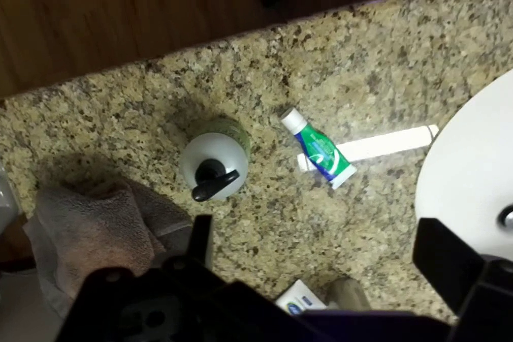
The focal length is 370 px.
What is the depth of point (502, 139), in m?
0.458
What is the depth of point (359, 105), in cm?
45.2
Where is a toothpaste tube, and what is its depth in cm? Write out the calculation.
Location: (323, 154)
Opposite edges: (286, 112), (345, 180)
Apparent size = √((345 − 286)² + (180 − 112)²) = 90 px
True size ≈ 11.6 cm
Depth = focal length × true size ÷ apparent size = 370 × 11.6 ÷ 90 = 47.7 cm
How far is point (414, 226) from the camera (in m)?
0.500
